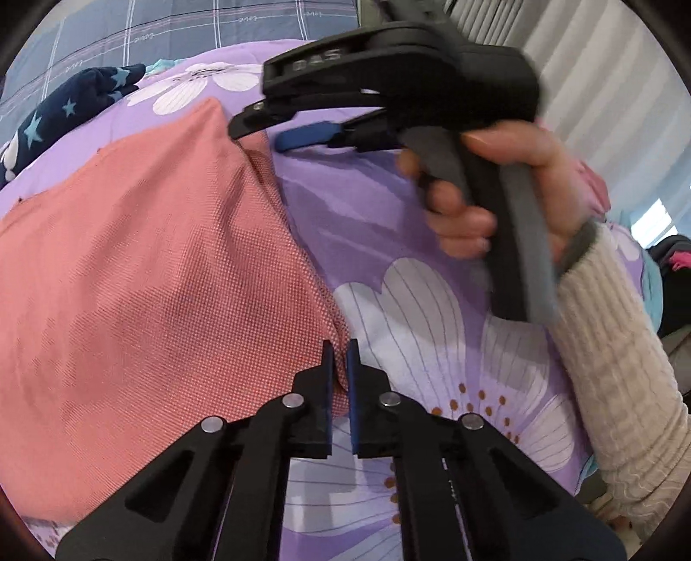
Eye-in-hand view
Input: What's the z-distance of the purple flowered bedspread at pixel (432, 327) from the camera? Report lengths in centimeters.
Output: Its depth is about 14.5 centimeters.
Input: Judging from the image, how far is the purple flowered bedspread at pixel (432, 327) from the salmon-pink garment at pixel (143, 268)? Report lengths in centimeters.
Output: Somewhere around 16.9 centimeters.
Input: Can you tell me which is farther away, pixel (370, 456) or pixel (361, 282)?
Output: Pixel (361, 282) is deeper.
